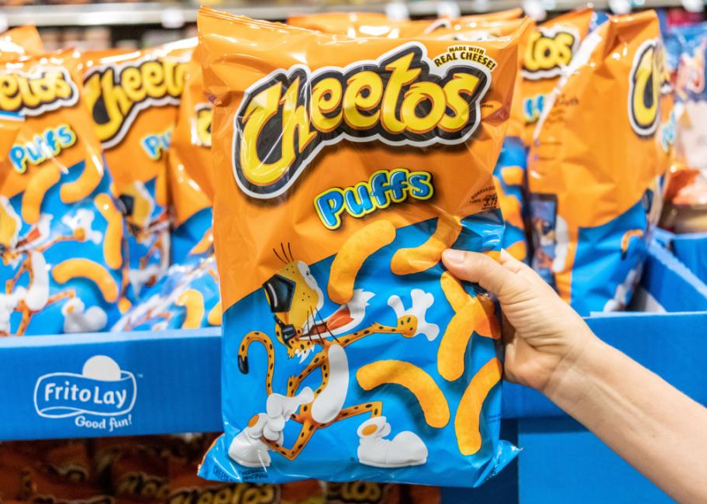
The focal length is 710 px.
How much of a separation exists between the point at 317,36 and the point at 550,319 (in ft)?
1.34

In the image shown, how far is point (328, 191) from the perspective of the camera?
76 cm

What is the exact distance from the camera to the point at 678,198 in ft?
4.22

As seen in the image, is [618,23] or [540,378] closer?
[540,378]

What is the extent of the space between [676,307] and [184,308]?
718mm

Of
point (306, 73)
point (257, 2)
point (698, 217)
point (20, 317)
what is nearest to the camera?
point (306, 73)

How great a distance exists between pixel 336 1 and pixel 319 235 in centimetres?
195

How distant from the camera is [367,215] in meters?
0.76

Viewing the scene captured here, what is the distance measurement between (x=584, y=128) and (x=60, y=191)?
81 cm

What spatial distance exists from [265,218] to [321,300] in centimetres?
11

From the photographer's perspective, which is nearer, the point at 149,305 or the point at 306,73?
the point at 306,73

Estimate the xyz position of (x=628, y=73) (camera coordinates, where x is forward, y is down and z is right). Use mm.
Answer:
(1059, -267, 411)

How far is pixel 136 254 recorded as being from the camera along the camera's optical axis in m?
1.23

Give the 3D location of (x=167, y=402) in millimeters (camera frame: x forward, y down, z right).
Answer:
(894, 189, -234)

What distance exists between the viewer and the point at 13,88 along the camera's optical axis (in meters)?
1.08

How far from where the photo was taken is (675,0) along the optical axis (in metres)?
2.55

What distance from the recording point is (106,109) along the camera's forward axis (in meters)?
1.21

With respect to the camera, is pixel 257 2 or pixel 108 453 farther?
pixel 257 2

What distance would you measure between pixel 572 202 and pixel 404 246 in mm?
433

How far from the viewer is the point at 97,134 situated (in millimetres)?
1203

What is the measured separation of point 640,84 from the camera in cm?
107

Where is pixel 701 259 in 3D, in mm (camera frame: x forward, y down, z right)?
(1183, 12, 580)

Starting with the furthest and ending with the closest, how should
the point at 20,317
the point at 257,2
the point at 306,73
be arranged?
the point at 257,2 → the point at 20,317 → the point at 306,73
